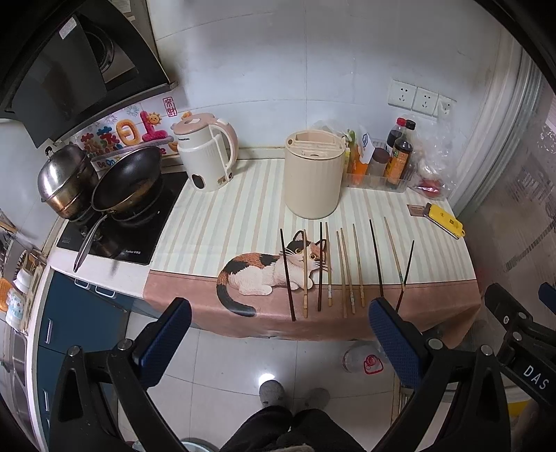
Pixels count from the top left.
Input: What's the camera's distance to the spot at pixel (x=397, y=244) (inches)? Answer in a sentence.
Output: As far as I can tell, the spot at pixel (x=397, y=244) is 20.7 inches from the camera.
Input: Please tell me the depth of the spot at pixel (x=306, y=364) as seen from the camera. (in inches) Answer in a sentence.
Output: The spot at pixel (x=306, y=364) sits 39.8 inches from the camera.
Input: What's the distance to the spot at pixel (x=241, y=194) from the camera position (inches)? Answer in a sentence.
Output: The picture puts the spot at pixel (x=241, y=194) at a depth of 25.8 inches.
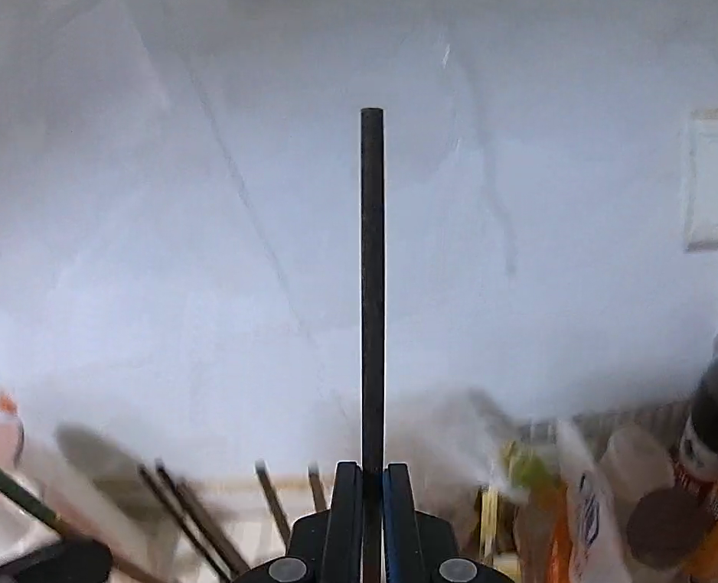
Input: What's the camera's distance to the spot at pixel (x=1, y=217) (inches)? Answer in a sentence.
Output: As far as I can tell, the spot at pixel (x=1, y=217) is 11.4 inches from the camera.
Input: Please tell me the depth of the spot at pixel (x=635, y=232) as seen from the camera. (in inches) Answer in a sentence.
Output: The spot at pixel (x=635, y=232) sits 10.0 inches from the camera.
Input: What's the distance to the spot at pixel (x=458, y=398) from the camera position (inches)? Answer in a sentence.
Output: The picture puts the spot at pixel (x=458, y=398) at a depth of 12.9 inches.
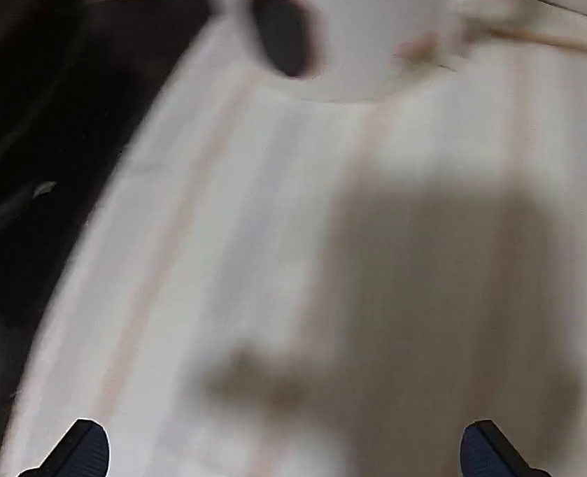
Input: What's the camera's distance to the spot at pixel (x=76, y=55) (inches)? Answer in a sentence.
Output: As far as I can tell, the spot at pixel (x=76, y=55) is 9.3 inches from the camera.
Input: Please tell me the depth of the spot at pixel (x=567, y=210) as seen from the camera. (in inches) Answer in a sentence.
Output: The spot at pixel (x=567, y=210) sits 7.7 inches from the camera.
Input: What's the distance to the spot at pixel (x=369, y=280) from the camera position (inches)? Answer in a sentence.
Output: The picture puts the spot at pixel (x=369, y=280) at a depth of 7.7 inches.
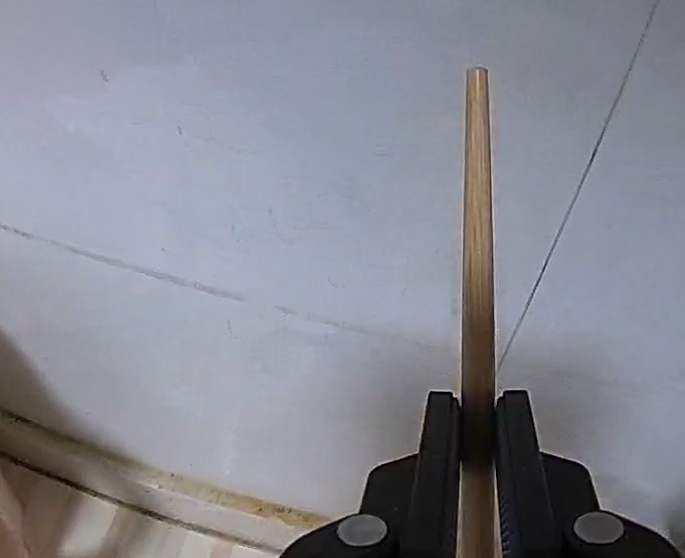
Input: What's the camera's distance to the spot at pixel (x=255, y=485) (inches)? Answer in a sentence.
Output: As far as I can tell, the spot at pixel (x=255, y=485) is 15.4 inches from the camera.
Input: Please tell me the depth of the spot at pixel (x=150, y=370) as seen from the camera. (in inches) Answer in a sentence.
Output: The spot at pixel (x=150, y=370) sits 13.1 inches from the camera.
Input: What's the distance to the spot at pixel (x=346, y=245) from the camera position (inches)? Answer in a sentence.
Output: The picture puts the spot at pixel (x=346, y=245) at a depth of 9.8 inches.
